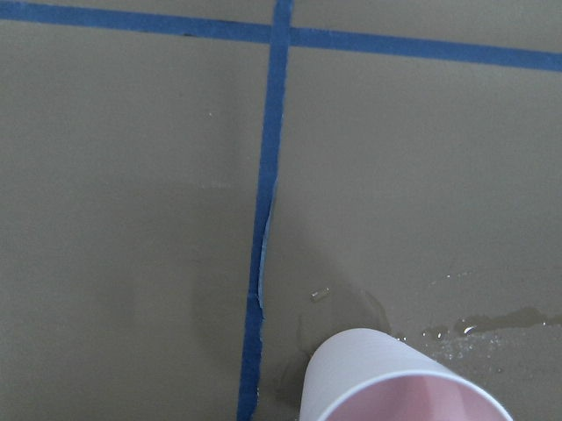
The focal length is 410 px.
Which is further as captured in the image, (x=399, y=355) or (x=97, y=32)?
(x=97, y=32)

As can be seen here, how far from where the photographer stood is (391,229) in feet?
0.704

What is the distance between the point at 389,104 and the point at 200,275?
0.133m

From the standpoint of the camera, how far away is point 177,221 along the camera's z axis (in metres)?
0.212

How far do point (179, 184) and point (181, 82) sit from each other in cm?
5.3

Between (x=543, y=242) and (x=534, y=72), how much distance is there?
91 mm

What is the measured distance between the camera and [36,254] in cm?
21.0

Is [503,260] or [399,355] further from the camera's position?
[503,260]

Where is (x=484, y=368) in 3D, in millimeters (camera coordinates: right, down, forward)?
(108, 83, 216)

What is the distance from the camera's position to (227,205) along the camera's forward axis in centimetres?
21.3

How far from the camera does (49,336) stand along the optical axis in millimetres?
211

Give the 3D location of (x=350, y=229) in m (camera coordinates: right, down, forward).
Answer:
(0.036, 0.009, 0.214)

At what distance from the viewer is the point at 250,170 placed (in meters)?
0.213

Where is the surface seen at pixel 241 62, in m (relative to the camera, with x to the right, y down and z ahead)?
(-0.021, -0.078, 0.212)

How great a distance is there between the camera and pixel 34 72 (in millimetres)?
210

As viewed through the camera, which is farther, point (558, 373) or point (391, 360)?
point (558, 373)

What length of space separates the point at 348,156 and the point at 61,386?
19.1 centimetres

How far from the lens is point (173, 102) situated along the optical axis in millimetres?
212

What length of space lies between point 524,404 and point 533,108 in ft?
0.520

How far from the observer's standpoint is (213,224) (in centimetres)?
21.2

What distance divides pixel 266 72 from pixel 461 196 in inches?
4.77
